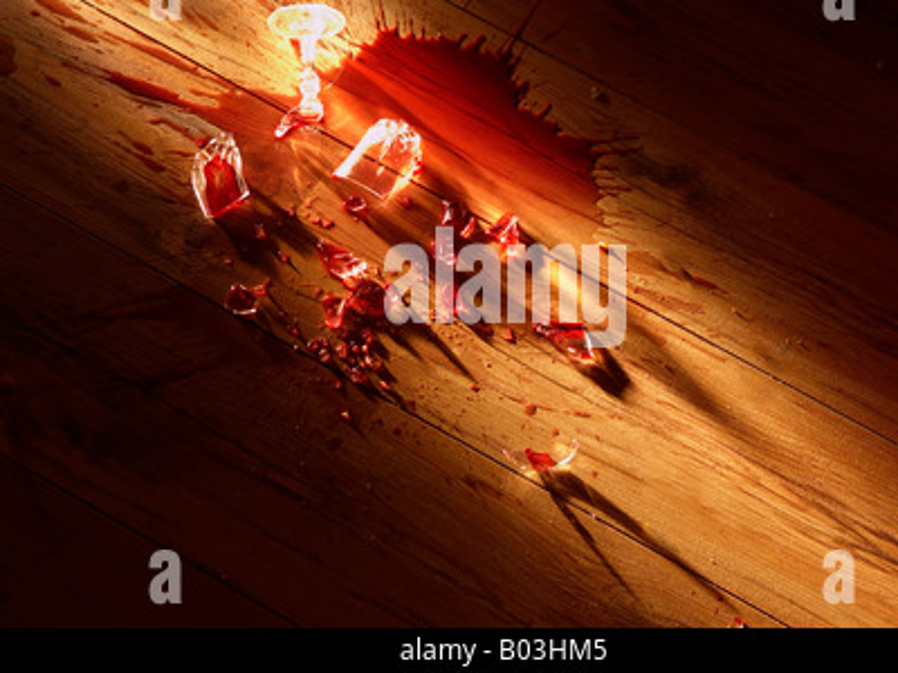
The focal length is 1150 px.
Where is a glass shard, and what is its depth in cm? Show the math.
Location: (218, 176)
Opposite edges: (218, 216), (221, 133)
Apparent size = sqrt((221 - 218)^2 + (216 - 133)^2) = 83 px
Actual size ≈ 6.8 cm
Depth = focal length * actual size / apparent size = 1150 * 6.8 / 83 = 94.2 cm
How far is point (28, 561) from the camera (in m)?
0.880
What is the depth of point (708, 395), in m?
0.944
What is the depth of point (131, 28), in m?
0.975
